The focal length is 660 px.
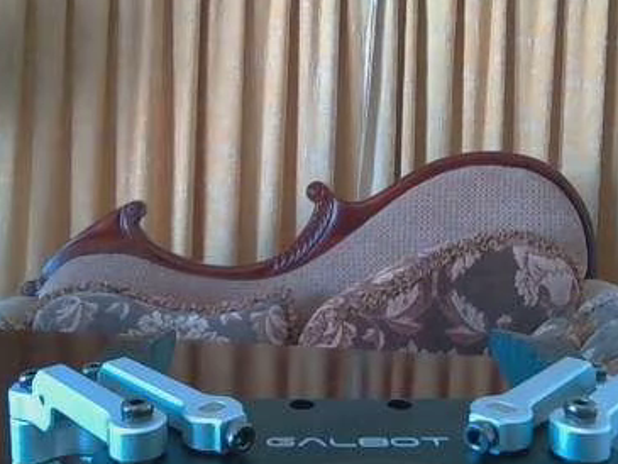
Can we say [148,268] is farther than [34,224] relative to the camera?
No

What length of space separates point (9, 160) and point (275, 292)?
139.0 cm

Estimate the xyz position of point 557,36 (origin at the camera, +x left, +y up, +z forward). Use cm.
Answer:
(-93.3, 73.4, 244.0)

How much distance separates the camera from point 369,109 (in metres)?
2.466

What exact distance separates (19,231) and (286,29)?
1.325 m

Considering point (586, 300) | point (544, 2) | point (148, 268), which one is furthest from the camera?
point (544, 2)

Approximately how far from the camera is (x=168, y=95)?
2519mm

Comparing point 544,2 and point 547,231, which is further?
point 544,2

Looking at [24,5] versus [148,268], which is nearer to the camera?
[148,268]

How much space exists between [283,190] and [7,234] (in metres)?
1.121

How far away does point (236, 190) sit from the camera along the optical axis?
252.3 centimetres

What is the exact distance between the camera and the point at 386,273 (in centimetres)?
177.2

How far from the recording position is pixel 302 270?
198.8 cm

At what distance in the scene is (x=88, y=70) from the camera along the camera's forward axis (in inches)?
99.66

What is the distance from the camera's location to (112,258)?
6.511ft

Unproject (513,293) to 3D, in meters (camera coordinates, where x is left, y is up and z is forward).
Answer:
(-0.511, -0.152, 1.667)

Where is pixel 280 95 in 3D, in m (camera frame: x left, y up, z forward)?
(0.108, 0.518, 2.486)

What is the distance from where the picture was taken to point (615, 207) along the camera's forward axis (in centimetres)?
247.9

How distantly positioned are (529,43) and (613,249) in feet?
2.749

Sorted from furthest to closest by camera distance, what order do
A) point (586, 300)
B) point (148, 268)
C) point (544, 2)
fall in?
point (544, 2) → point (148, 268) → point (586, 300)

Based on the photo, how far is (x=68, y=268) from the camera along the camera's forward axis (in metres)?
1.987

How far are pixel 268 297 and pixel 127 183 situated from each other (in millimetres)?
1016

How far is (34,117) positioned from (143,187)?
20.26 inches
